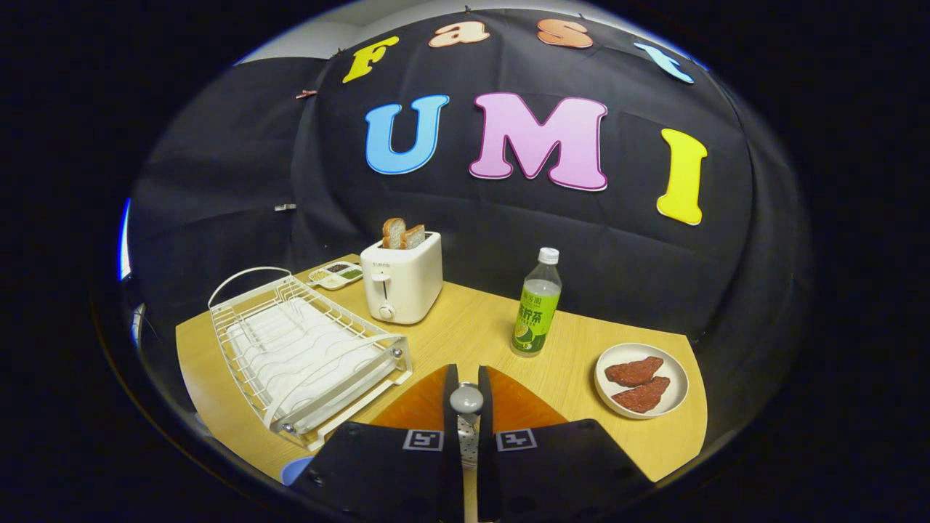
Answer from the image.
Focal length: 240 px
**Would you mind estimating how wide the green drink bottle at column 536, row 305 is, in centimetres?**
6.1 cm.

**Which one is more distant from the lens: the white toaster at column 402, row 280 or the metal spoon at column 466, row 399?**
The white toaster.

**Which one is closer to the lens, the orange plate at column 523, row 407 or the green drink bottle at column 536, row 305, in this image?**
The orange plate.

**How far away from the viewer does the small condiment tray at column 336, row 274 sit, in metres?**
0.640 m.

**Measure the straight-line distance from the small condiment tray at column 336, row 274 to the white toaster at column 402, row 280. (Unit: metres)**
0.360 m.

